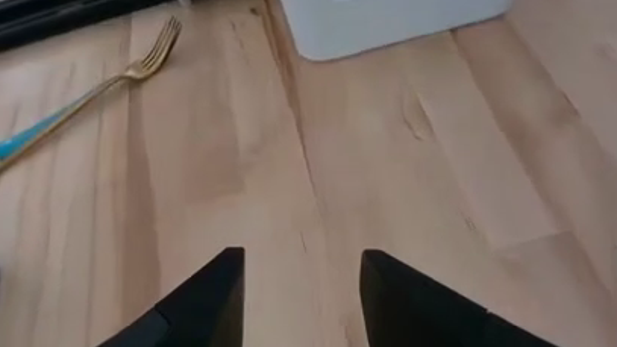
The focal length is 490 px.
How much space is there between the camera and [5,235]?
35.7cm

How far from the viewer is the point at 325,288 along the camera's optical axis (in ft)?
0.968

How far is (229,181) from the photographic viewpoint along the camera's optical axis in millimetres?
355

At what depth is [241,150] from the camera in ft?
1.217

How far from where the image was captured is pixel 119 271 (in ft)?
1.057

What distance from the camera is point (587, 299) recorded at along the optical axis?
0.270 meters

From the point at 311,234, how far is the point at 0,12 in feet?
1.523

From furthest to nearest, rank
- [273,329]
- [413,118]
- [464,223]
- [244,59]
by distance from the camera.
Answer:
[244,59]
[413,118]
[464,223]
[273,329]

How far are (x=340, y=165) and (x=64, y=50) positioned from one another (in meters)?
0.334

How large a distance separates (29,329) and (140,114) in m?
0.193

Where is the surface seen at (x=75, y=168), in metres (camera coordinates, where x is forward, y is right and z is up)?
(0.388, -0.192, 0.004)

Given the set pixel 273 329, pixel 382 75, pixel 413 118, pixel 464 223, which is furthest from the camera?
pixel 382 75

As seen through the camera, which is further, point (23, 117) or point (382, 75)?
point (23, 117)

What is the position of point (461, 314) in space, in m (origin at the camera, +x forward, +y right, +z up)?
(0.075, 0.023, -0.021)

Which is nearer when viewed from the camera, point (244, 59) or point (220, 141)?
point (220, 141)

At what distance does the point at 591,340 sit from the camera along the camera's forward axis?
25.8cm

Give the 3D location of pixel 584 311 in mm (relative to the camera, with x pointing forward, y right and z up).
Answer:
(267, 144, -73)

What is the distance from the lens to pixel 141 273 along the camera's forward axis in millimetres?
320

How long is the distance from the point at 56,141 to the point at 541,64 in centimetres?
39.5

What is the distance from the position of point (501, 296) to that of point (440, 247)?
0.139 feet

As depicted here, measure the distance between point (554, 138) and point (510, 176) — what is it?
0.042m

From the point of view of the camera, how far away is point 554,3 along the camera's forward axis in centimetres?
41.3

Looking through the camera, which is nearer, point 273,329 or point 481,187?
point 273,329
